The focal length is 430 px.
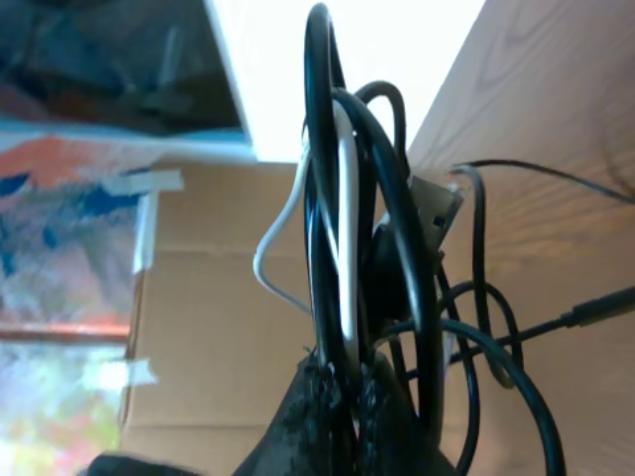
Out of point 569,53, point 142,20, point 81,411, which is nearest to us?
point 569,53

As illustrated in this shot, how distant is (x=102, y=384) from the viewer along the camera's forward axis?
95.3 cm

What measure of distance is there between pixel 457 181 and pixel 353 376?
1.884 feet

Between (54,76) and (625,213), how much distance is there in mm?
1261

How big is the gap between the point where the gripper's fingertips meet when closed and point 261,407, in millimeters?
918

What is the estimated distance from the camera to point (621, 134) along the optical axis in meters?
0.282

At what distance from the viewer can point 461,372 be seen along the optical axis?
57.7cm

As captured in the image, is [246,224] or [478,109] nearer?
[478,109]

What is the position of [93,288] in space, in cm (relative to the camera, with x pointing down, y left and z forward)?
(11.6, 50.9, 99.9)

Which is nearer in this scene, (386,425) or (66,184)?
(386,425)

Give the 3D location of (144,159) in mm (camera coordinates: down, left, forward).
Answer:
(-193, 421, 1069)

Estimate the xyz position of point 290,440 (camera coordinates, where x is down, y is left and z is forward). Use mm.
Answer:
(30, 4, 64)

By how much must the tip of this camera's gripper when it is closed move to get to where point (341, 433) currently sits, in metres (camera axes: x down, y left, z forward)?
(-0.004, 0.000, -0.027)

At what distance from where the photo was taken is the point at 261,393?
0.947m

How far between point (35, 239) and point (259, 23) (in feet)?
2.528

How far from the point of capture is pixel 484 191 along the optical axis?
0.500m

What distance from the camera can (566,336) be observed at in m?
0.337

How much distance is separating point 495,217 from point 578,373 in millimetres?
206

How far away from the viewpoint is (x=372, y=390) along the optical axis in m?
0.077

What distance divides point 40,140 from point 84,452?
0.735 metres

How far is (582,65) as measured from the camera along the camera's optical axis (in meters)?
0.327

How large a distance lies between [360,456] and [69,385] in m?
1.086

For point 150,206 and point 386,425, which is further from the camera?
point 150,206

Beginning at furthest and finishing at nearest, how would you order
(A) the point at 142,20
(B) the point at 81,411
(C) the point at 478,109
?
1. (B) the point at 81,411
2. (A) the point at 142,20
3. (C) the point at 478,109

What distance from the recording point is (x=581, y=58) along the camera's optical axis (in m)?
0.329

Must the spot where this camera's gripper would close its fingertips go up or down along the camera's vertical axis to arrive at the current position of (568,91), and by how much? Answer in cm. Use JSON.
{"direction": "up", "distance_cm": 15.7}

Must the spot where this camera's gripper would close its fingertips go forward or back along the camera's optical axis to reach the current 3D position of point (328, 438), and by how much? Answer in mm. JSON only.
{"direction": "back", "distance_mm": 30}
